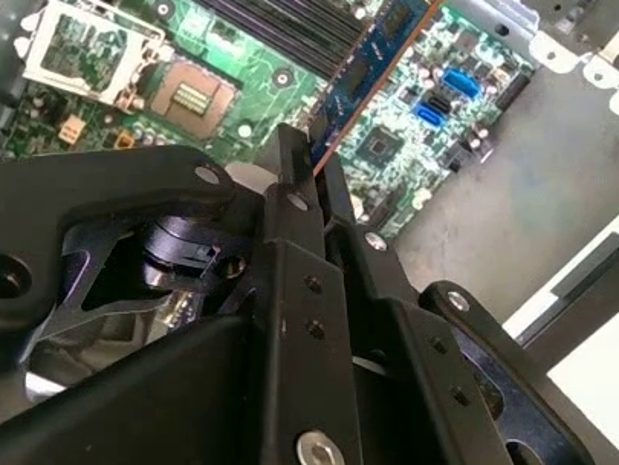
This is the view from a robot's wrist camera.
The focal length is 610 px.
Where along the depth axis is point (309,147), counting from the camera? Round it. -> 6 inches, roughly.
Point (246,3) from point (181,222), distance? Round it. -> They're about 9 inches apart.
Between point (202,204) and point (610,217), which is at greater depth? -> That would be point (610,217).
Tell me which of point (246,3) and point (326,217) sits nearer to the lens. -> Point (326,217), it seems.
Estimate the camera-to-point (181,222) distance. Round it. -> Depth: 4 inches.
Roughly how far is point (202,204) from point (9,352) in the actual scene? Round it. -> ~2 inches
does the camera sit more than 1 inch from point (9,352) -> yes
